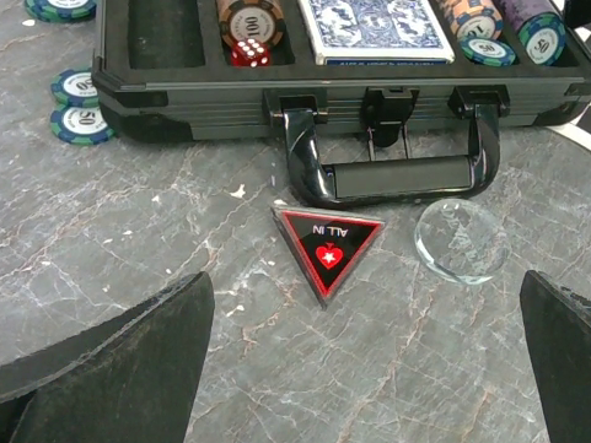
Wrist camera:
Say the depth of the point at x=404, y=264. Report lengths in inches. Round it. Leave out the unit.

12

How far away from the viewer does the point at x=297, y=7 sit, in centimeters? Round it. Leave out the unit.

35

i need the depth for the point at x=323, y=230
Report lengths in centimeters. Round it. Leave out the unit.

30

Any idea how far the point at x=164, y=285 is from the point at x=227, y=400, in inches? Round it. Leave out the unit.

3

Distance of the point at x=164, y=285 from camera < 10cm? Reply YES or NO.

NO

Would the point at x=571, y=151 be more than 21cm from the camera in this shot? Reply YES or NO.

YES

